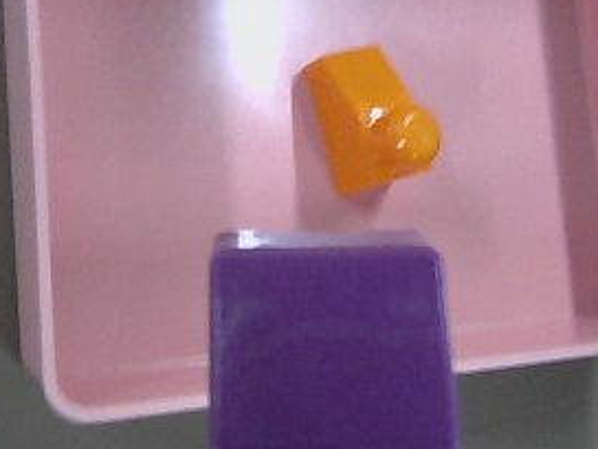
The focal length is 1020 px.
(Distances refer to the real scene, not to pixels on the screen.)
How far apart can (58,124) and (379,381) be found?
338 mm

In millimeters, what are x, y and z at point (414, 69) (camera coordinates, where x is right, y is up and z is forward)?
(59, 80, 523)

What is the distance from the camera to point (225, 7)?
1.572 ft

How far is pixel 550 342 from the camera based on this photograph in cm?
45.6

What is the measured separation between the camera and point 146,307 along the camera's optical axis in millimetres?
446

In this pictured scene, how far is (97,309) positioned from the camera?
1.433 ft

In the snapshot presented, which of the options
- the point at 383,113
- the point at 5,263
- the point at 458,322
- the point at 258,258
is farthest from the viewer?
the point at 458,322

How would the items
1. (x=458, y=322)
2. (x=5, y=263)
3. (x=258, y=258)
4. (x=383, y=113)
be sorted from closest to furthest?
(x=258, y=258) → (x=5, y=263) → (x=383, y=113) → (x=458, y=322)

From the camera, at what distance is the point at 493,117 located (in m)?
0.544

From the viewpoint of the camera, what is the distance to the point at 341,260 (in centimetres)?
13.0

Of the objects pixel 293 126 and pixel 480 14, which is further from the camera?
pixel 480 14

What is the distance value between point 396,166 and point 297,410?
0.348 metres

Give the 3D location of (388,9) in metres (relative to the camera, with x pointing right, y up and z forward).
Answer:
(0.045, 0.109, 0.519)

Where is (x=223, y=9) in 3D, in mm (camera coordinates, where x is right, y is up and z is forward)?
(-36, 101, 478)

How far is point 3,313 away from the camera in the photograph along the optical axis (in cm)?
41.9

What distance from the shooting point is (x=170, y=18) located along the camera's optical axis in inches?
18.41

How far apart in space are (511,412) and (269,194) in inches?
6.63

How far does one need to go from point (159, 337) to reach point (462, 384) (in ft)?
0.526

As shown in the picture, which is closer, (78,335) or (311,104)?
(78,335)

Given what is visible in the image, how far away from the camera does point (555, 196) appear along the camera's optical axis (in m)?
0.549

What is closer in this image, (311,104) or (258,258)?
(258,258)

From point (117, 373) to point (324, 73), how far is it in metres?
0.167

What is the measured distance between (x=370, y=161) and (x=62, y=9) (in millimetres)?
154
